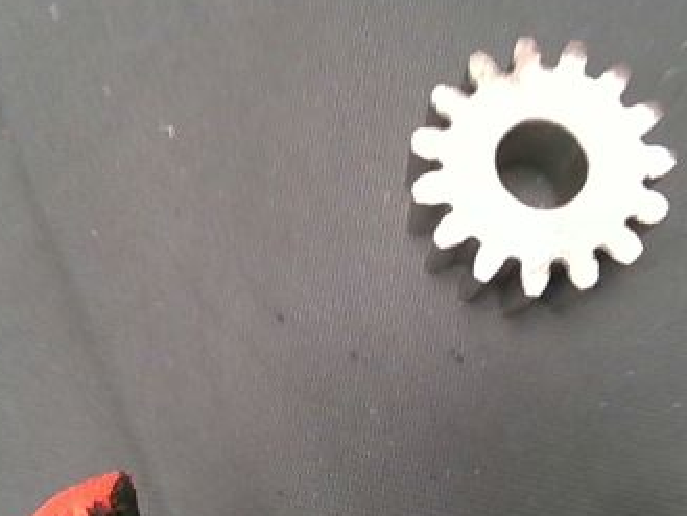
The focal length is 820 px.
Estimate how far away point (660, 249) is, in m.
0.154
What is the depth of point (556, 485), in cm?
14.9
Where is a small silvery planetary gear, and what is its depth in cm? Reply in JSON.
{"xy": [537, 92], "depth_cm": 13.7}
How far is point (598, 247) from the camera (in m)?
0.135
